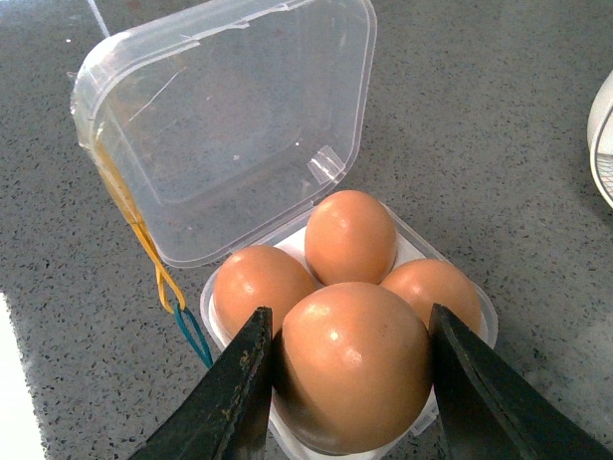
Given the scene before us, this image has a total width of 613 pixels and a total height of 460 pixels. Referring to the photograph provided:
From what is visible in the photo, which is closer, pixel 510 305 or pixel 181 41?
pixel 181 41

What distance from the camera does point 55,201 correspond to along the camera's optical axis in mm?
263

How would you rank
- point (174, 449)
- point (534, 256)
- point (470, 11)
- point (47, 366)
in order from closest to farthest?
point (174, 449) < point (47, 366) < point (534, 256) < point (470, 11)

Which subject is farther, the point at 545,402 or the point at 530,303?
the point at 530,303

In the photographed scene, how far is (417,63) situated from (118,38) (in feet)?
0.97

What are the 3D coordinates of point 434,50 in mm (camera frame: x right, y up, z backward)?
(115, 162, -354)

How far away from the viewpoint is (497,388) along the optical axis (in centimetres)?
7.0

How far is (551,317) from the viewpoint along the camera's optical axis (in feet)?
0.64

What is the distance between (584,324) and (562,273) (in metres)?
0.03

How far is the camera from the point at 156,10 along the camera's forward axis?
0.44 metres

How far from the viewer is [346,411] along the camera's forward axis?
83 mm

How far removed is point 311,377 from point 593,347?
0.17m

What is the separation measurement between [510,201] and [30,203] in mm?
310

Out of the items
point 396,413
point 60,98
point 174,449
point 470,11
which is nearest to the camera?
point 174,449

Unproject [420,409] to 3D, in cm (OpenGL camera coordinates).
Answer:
(2.6, -4.1, -9.0)

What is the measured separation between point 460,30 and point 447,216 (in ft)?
0.77

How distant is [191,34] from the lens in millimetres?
104

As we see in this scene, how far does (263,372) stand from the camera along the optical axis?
0.264 ft

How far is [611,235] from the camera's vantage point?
0.22m

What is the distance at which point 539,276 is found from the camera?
0.21 m

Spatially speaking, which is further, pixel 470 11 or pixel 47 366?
pixel 470 11

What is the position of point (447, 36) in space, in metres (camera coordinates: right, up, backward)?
(0.131, 0.181, -0.367)

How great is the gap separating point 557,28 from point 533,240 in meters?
0.26
